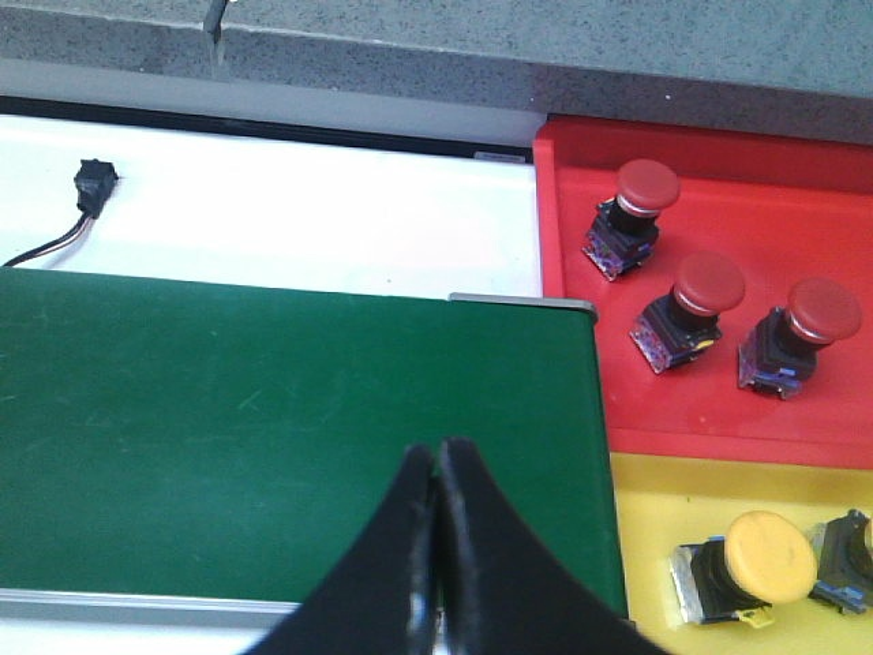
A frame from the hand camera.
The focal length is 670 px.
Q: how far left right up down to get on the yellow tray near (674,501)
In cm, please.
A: Right 12.8 centimeters and down 15.6 centimeters.
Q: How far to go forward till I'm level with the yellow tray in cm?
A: ~21.4 centimeters.
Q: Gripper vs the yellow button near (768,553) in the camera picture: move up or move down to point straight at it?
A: Down.
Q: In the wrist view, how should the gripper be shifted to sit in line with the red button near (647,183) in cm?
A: Right 12.0 centimeters and up 0.3 centimeters.
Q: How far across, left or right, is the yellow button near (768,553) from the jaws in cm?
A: Right 13.7 centimeters.
